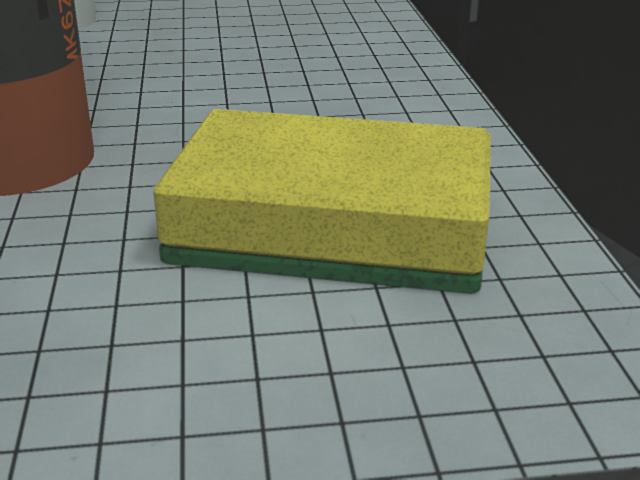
depth margin pixel (92, 74) over the sponge at (329, 200): 16.3 cm
depth margin pixel (414, 164) over pixel (224, 382): 4.7 cm
viewer distance to pixel (585, 287): 26.0 cm
Euclidean pixel (358, 270)–the sponge at (329, 200): 2.3 cm
